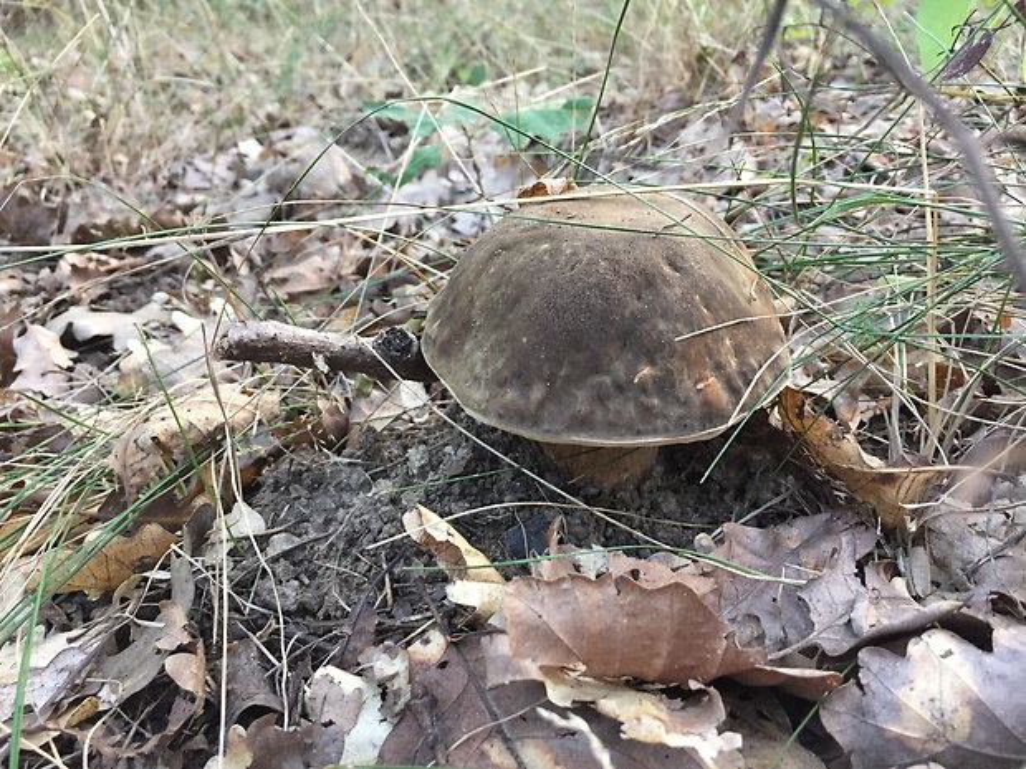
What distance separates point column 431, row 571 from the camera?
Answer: 30.6cm
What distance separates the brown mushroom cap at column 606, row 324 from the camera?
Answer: 28.7cm
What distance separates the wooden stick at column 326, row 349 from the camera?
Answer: 33.2cm
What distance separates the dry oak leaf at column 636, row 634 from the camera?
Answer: 24.9cm
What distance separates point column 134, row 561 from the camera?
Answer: 32.2cm
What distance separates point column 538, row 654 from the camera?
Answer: 25.0cm
